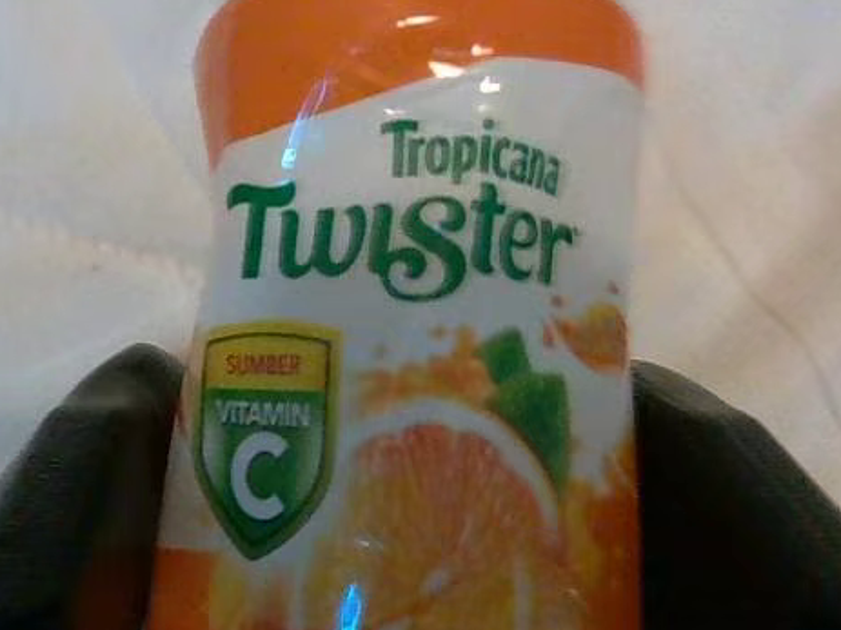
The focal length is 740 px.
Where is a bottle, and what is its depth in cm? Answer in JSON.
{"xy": [418, 360], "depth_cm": 6.9}
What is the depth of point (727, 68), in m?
0.114
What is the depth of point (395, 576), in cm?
6.4
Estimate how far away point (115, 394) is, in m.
0.079
